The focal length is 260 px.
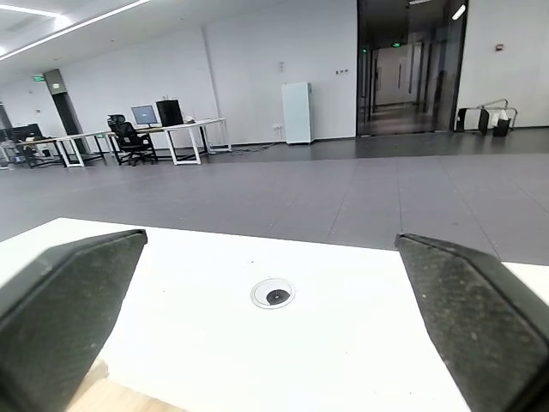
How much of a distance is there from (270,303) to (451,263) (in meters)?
0.252

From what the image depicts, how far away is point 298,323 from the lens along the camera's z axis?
27.0cm

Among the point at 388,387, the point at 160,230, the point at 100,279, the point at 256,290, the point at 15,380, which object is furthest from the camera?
the point at 160,230

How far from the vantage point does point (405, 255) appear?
0.295ft

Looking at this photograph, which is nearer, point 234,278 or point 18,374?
point 18,374

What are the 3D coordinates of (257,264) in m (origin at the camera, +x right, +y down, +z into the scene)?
(-0.023, 0.064, 0.372)

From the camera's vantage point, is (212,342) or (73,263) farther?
(212,342)

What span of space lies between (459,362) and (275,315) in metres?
0.233

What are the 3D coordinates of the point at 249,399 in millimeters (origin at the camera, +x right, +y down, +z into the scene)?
(-19, 140, 203)

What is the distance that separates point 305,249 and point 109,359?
26.7cm

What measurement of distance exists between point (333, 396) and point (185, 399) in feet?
0.381

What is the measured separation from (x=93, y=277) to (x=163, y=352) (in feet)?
0.739

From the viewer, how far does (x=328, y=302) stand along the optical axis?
0.292 metres

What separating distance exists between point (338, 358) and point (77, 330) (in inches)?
8.65

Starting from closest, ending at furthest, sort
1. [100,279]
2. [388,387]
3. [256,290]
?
[100,279]
[388,387]
[256,290]

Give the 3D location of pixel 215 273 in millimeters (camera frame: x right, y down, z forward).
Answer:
(-81, 74, 364)

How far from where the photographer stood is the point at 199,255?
0.412m

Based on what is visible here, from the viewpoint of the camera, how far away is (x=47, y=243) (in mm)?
525

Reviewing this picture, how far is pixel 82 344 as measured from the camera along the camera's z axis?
0.064 meters

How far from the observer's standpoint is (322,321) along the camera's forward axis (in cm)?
26.9

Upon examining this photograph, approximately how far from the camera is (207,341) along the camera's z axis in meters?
0.262

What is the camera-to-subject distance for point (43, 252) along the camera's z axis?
6.3 centimetres

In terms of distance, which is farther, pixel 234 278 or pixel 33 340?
pixel 234 278
